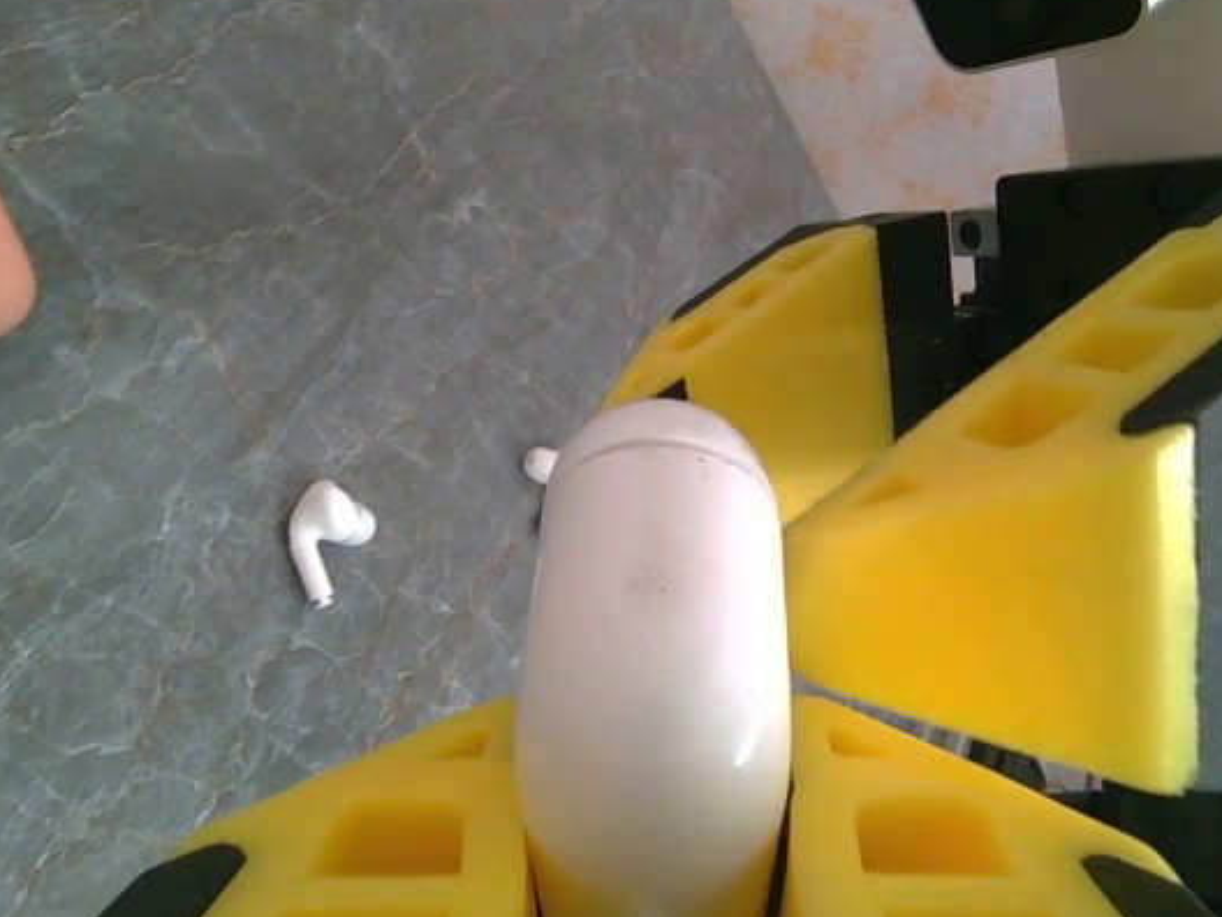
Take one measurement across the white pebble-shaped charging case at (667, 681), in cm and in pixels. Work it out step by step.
Real size ≈ 2.0 cm
Opposite edges: (519, 681), (790, 681)
Size in pixels = 790 - 519 = 271 px
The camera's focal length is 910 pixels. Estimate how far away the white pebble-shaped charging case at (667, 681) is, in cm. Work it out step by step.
Distance from the camera = focal length * real size / size in pixels = 910 * 2.0 / 271 = 6.7 cm
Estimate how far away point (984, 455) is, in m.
0.085
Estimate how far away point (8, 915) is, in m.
0.175
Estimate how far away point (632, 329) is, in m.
0.402
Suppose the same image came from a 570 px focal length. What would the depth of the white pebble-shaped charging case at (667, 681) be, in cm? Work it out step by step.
Distance from the camera = focal length * real size / size in pixels = 570 * 2.0 / 271 = 4.2 cm
